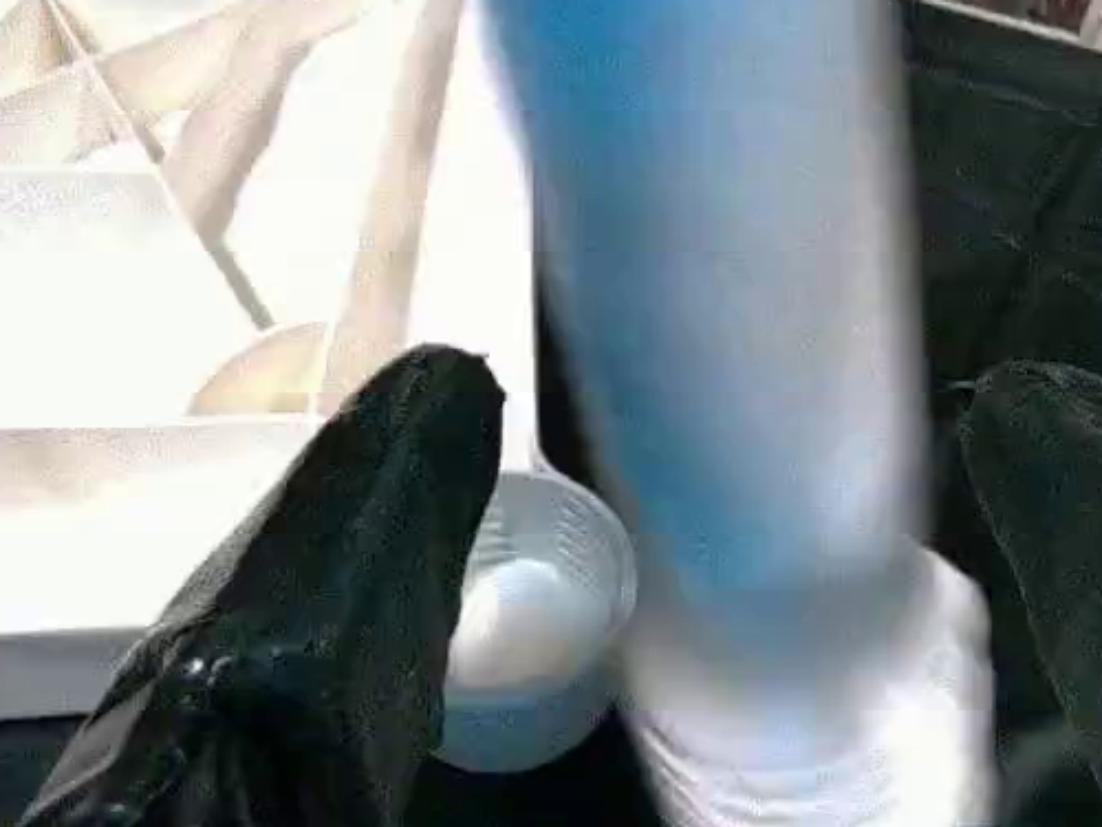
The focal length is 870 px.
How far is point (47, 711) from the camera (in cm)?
18.3
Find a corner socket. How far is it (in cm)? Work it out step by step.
Position in the image: (523, 620)
Edges: (510, 773), (571, 484)
Size in the image = √((571 - 510)² + (773 - 484)²) = 295 px
Physical size ≈ 5.9 cm
Depth = focal length · physical size / size in the image = 870 · 5.9 / 295 = 17.4 cm
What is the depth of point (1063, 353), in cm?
29.4
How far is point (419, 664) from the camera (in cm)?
7.5
